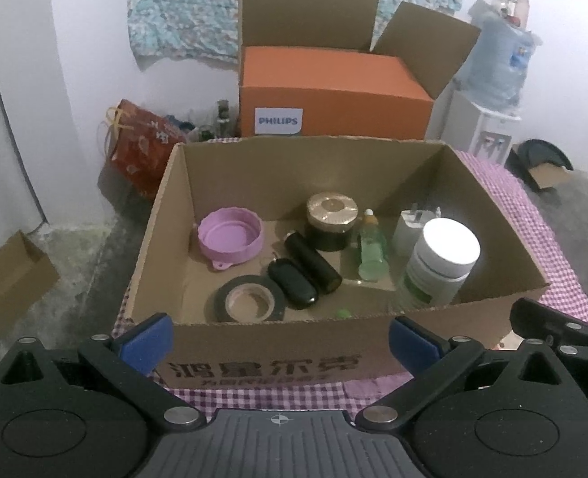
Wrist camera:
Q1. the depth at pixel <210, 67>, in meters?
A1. 1.216 meters

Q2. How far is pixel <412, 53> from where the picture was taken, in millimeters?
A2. 728 millimeters

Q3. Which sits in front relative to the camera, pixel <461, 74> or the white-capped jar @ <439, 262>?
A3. the white-capped jar @ <439, 262>

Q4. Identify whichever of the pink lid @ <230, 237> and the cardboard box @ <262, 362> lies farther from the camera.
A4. the pink lid

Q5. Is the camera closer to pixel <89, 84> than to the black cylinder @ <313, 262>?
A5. no

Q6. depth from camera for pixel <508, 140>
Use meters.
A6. 1.261 meters

